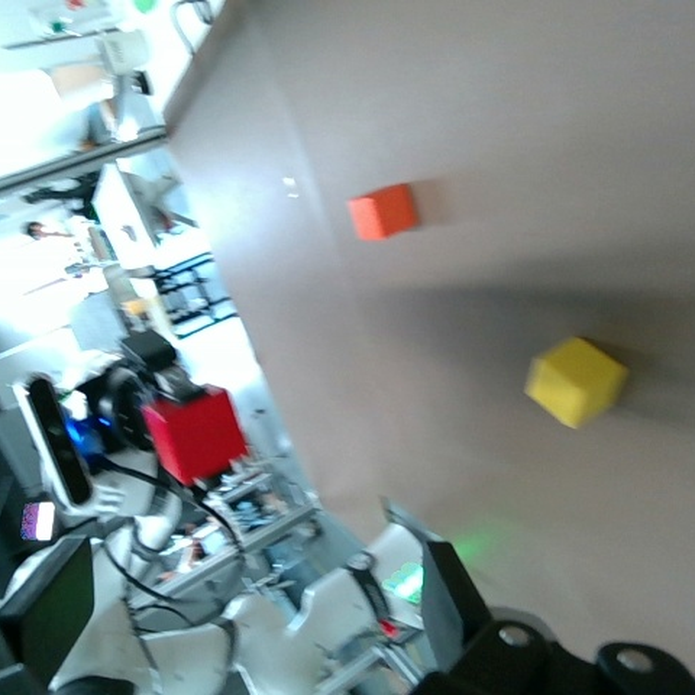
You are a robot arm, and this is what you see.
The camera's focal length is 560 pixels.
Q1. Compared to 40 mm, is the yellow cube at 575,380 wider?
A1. yes

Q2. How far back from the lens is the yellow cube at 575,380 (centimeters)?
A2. 46.0 cm

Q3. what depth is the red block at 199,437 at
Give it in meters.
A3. 0.370 m

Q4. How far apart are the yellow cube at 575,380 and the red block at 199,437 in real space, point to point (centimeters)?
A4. 30.9 cm

